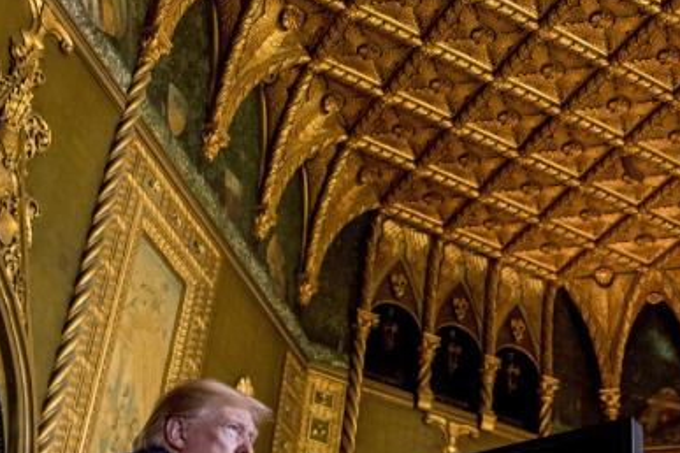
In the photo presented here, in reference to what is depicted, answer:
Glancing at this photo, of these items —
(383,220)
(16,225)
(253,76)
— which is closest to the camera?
(16,225)

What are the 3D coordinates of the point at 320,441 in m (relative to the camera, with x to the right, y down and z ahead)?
(-0.18, 1.96, 9.90)

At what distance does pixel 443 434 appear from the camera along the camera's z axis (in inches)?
415

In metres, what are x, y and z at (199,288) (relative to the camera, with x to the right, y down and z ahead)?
(-1.04, 0.48, 8.41)

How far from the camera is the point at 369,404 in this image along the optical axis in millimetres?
10392

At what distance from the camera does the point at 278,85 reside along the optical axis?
1001 cm

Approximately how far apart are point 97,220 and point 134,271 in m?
0.54

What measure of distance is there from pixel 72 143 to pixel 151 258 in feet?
3.69

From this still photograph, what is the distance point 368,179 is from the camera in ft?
36.0

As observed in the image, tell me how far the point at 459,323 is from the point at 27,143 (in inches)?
228

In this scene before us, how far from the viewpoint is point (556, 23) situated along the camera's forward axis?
30.0ft

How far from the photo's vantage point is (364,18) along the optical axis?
936cm

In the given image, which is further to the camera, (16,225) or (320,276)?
(320,276)

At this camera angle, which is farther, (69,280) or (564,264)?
(564,264)

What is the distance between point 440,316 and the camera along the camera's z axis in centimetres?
1112

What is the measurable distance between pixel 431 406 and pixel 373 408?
609mm

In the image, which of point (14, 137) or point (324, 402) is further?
point (324, 402)

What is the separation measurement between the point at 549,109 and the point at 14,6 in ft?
16.5

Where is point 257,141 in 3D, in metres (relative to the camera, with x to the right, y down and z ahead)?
(-0.70, -0.73, 9.88)

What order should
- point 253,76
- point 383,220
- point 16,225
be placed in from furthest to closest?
point 383,220 > point 253,76 > point 16,225

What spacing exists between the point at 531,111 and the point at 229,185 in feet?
9.29

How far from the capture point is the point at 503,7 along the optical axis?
356 inches

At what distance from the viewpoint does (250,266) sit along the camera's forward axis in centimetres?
942
